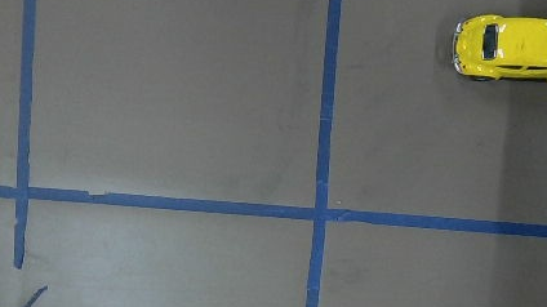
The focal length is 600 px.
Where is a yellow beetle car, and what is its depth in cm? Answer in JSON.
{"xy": [494, 47], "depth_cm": 45.3}
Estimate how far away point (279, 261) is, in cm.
49.8
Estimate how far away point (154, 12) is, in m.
0.479
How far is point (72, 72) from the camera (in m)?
0.485
